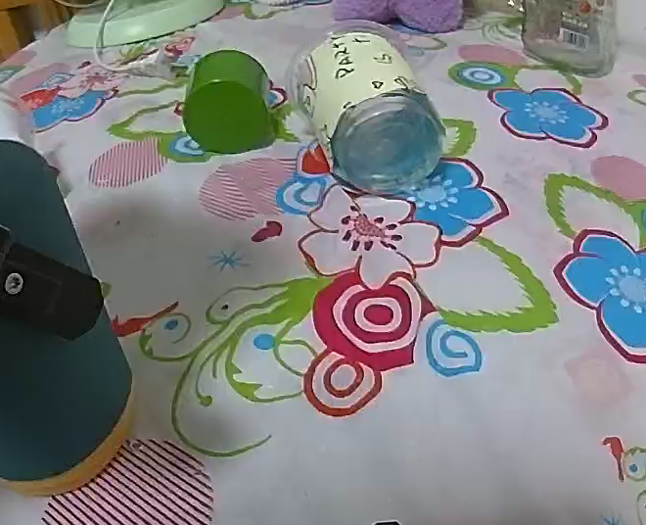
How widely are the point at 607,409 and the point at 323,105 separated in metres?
0.185

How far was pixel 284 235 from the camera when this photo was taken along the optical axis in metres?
0.284

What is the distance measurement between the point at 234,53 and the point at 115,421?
0.815ft

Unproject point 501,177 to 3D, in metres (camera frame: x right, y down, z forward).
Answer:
(0.099, -0.048, 0.320)

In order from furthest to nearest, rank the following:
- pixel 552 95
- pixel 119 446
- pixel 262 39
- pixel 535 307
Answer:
pixel 262 39
pixel 552 95
pixel 535 307
pixel 119 446

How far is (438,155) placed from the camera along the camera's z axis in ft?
0.993

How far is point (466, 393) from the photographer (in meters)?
0.210

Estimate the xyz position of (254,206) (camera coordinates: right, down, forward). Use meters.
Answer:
(-0.033, -0.028, 0.302)

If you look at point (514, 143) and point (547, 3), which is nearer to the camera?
point (514, 143)

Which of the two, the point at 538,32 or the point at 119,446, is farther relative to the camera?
the point at 538,32

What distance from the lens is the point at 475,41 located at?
49.1cm

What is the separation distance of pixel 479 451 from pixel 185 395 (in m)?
0.107

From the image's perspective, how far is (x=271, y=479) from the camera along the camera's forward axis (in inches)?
7.28

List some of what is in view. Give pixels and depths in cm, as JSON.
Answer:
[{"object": "floral tablecloth", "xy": [452, 486], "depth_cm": 18.2}]

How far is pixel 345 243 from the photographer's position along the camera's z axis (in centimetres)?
27.8

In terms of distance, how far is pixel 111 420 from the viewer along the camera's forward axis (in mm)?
177

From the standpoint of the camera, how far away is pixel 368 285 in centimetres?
25.6

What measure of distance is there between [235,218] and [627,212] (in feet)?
0.690
